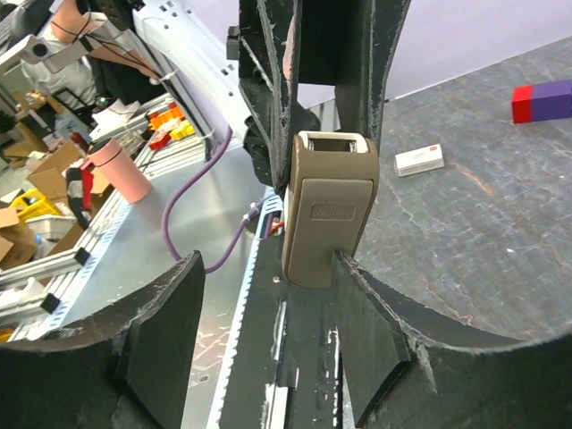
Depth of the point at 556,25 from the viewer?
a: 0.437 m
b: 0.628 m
b

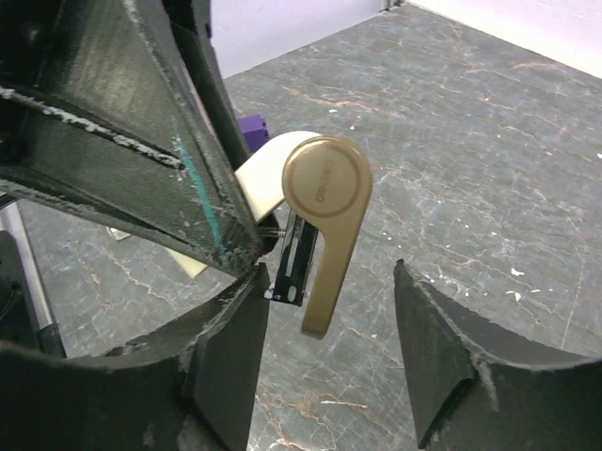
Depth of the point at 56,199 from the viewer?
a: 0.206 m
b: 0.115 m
b

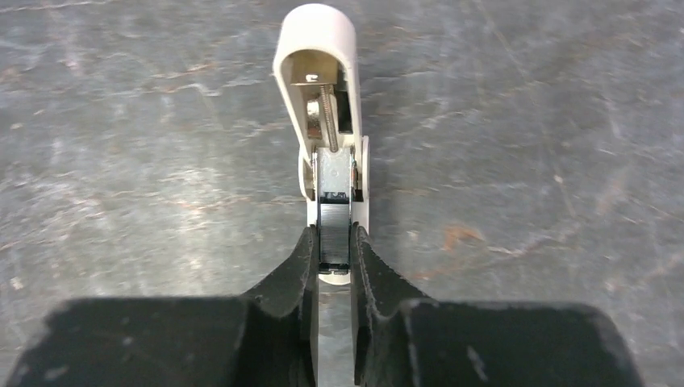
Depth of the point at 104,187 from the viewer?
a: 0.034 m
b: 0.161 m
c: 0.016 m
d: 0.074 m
b

